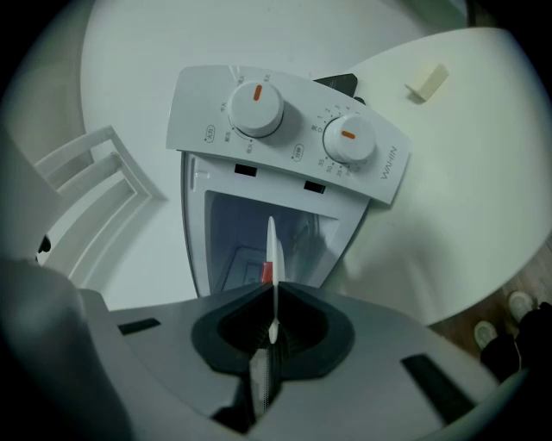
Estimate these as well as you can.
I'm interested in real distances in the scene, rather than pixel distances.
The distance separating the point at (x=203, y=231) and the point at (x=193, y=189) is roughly 56 mm.
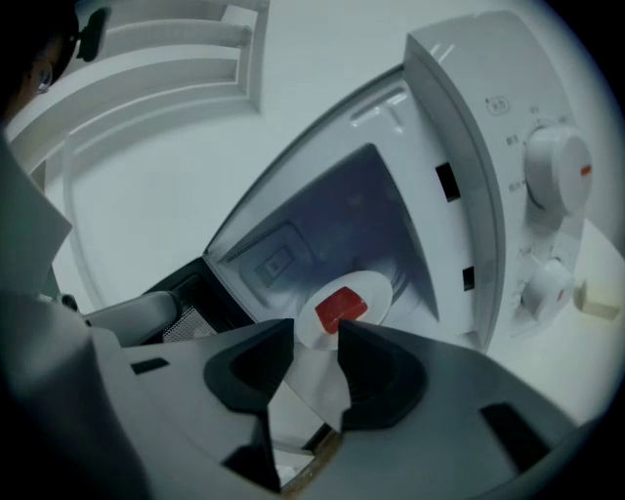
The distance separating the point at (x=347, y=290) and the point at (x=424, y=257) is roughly 136 mm.
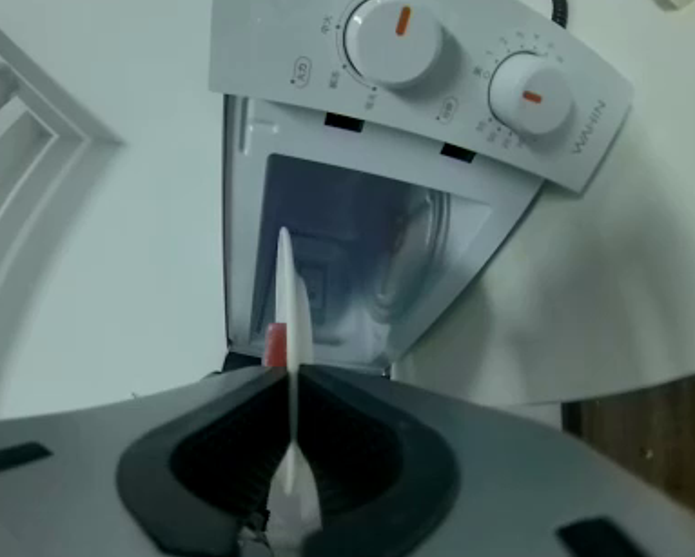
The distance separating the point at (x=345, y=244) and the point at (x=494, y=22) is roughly 470 mm.
